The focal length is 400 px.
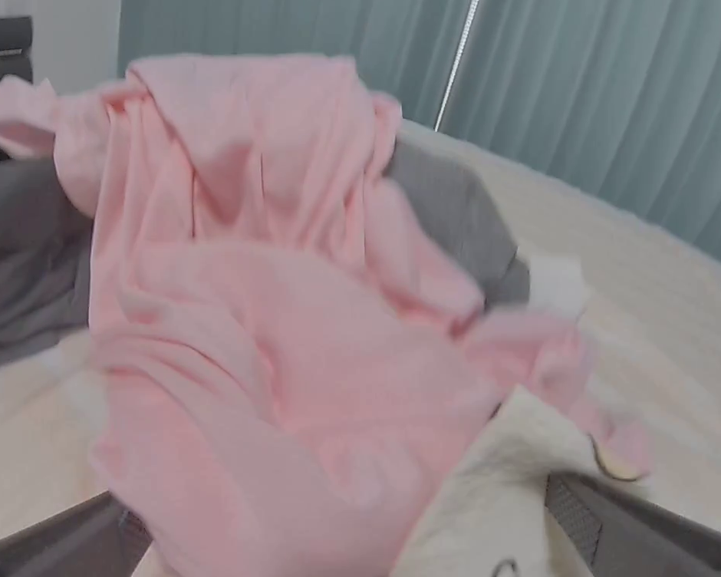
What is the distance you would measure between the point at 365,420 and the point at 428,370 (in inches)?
1.05

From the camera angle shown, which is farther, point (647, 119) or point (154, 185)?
point (647, 119)

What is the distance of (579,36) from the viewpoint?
0.944 m

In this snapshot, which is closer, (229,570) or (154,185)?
(229,570)

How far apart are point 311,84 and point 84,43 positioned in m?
2.101

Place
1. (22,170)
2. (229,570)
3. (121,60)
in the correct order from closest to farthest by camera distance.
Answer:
(229,570) < (22,170) < (121,60)

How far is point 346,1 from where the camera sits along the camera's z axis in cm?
117.0

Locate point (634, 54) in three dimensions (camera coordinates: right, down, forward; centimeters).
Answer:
(79.5, -67.2, 90.1)

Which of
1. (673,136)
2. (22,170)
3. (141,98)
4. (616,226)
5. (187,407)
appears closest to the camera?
(187,407)

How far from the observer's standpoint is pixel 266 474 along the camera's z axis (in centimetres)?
9.9

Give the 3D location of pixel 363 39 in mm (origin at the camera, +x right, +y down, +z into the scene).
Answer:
(13, -839, 1203)

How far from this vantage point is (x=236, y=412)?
10.9cm

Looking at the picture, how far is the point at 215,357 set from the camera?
4.60 inches

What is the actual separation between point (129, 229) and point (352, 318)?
106 mm

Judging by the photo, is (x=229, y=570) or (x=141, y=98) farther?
(x=141, y=98)

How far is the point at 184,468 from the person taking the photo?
99 mm

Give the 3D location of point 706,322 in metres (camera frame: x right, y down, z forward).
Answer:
(0.461, 0.047, 0.426)

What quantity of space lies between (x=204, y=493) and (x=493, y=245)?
20.6 cm

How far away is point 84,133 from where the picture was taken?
15.3cm

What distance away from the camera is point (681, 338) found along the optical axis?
0.364 m

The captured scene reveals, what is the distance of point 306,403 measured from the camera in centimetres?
11.3

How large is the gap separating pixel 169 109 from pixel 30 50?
1.995m

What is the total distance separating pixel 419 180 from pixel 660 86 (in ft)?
4.007
